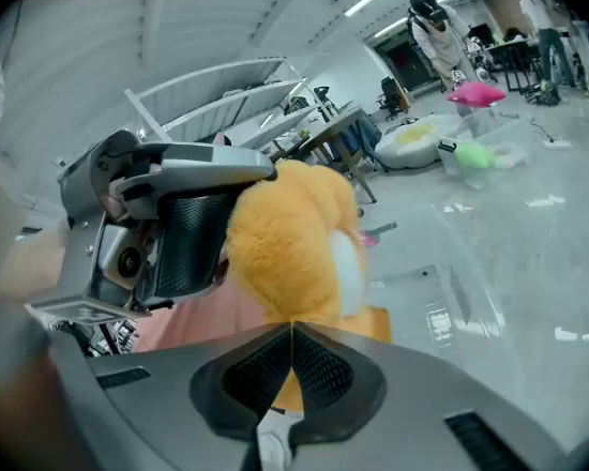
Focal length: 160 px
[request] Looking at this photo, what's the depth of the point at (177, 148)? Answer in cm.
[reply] 8.3 centimetres
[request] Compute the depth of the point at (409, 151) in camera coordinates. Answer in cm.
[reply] 103.2 centimetres
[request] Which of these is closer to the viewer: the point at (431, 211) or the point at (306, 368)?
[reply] The point at (306, 368)
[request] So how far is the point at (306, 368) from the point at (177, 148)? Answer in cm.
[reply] 16.1 centimetres
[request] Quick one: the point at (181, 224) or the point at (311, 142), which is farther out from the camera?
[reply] The point at (311, 142)
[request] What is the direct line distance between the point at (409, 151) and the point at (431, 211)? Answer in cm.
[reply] 93.2 centimetres
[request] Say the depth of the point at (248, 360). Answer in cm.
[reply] 6.2 centimetres
